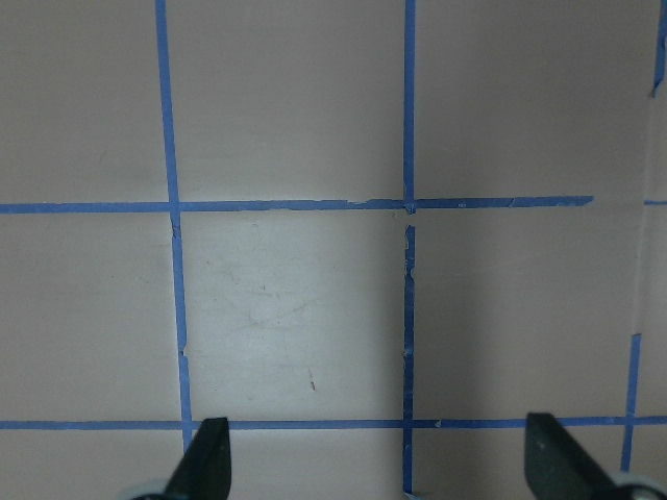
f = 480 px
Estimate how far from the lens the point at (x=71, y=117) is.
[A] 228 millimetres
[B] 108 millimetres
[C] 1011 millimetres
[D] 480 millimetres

[D] 480 millimetres

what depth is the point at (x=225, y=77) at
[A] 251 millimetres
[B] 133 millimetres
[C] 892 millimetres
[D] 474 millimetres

[D] 474 millimetres

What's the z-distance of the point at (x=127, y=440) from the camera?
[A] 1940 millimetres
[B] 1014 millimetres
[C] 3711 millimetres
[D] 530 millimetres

[D] 530 millimetres

